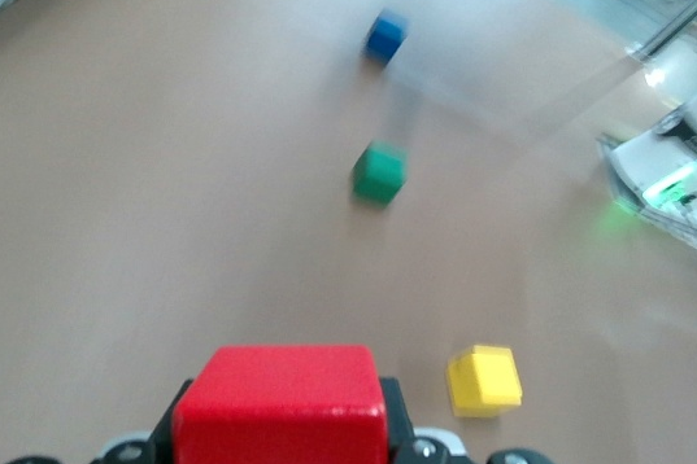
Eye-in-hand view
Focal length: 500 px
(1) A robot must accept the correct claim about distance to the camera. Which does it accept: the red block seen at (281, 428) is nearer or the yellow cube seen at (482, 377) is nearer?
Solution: the red block is nearer
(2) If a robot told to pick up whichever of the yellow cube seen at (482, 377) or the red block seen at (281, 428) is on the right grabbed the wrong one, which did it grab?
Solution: the red block
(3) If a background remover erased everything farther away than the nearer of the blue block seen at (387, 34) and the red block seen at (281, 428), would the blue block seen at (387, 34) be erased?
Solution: yes
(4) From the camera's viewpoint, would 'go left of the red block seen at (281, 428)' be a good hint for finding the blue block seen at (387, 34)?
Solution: no
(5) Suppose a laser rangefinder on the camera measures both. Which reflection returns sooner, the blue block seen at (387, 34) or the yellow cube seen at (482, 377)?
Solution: the yellow cube
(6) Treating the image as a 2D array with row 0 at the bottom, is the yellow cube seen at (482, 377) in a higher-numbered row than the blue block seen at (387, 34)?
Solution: no
